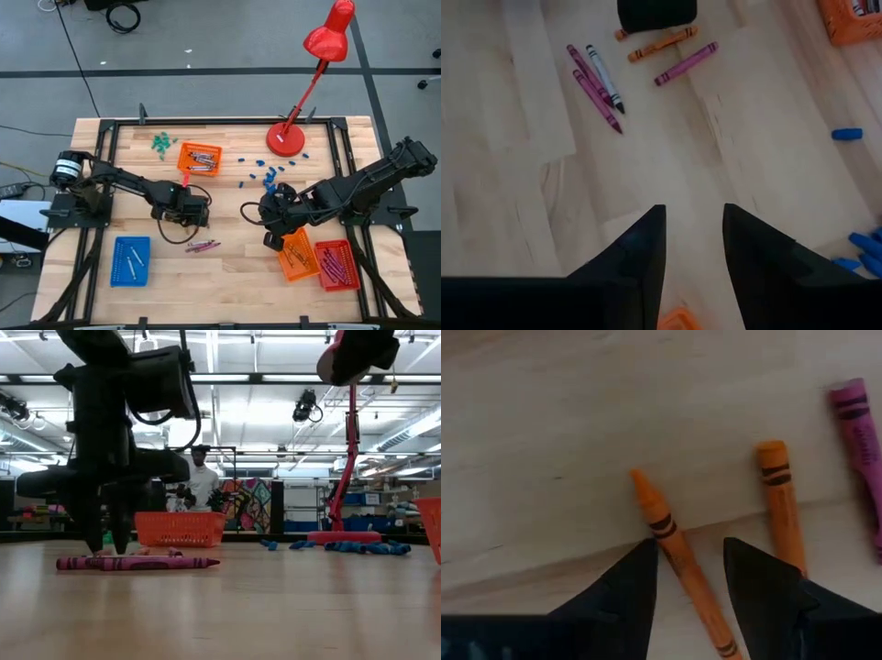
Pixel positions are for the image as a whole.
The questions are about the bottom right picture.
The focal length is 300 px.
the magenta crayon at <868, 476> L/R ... right
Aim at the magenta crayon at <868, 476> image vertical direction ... up
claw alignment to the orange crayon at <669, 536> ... left by 0.009 m, up by 0.008 m
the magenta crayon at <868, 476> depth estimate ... 0.102 m
